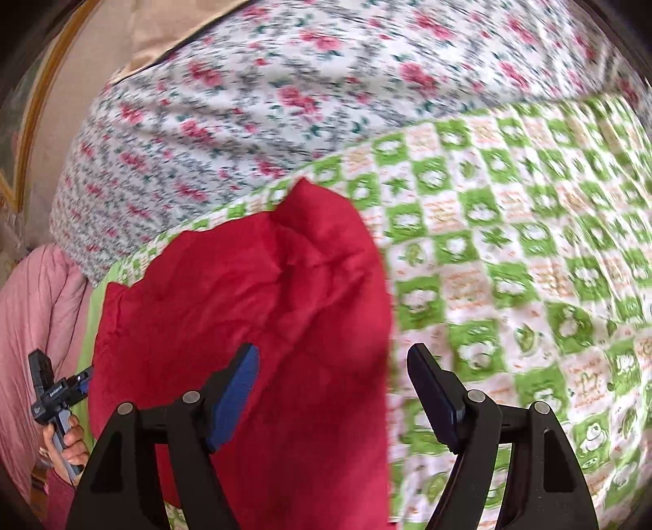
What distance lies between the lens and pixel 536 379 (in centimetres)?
11.3

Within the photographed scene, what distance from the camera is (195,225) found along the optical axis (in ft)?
1.240

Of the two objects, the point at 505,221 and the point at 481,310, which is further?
the point at 505,221

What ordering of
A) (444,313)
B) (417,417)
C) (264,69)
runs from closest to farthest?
(417,417)
(444,313)
(264,69)

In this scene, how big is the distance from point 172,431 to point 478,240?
0.235 m

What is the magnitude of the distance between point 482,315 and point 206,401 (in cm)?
17.5

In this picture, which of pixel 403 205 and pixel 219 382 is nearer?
pixel 219 382

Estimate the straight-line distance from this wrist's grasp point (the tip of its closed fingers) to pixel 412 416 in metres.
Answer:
0.082

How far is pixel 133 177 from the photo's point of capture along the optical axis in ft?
1.007

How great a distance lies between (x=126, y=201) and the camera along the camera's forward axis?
0.345 meters

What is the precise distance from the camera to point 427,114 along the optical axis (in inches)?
9.83

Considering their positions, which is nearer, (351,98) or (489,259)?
(489,259)

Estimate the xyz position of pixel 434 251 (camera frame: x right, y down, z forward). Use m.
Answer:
(0.091, -0.024, 0.206)

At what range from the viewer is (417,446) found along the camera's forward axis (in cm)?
13.4

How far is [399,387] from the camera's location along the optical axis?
165 millimetres

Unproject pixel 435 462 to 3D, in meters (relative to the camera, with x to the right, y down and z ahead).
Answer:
(0.069, 0.120, 0.122)

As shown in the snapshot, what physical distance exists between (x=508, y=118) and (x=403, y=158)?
155mm

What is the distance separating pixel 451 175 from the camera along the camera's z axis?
224mm

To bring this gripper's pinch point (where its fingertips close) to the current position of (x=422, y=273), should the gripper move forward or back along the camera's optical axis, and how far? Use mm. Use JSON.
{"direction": "forward", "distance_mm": 72}

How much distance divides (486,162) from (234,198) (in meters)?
0.359

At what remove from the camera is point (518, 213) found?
0.614ft

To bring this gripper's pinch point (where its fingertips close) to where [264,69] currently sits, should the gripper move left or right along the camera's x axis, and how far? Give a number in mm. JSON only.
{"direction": "left", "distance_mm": 78}

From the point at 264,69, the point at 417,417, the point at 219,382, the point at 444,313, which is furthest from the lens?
the point at 264,69

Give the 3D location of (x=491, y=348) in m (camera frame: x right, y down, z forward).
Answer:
(0.110, 0.047, 0.142)

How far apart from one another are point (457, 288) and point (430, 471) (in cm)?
13.7

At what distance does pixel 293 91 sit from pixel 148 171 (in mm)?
268

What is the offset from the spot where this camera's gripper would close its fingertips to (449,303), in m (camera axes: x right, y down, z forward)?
(0.089, -0.018, 0.046)
